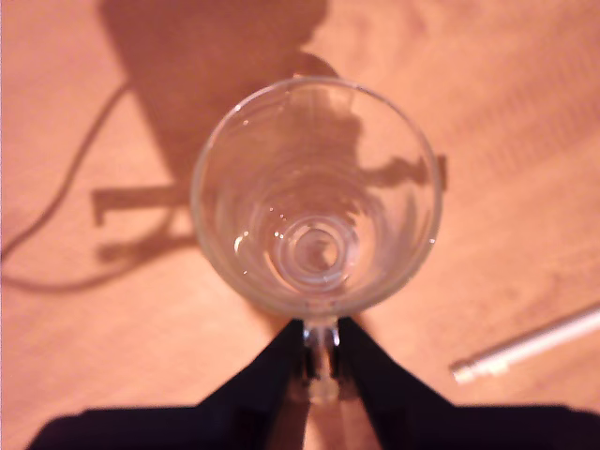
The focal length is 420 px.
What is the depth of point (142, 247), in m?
0.24
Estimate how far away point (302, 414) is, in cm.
10.7
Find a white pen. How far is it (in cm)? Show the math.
Position in the image: (530, 348)
Endpoints: (524, 334), (533, 355)
Apparent span = sqrt((533 - 524)^2 + (355 - 334)^2) = 23 px
Real span: about 1.4 cm
Depth = focal length * real span / apparent span = 420 * 1.4 / 23 = 25.6 cm
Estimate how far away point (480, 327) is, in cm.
25.2
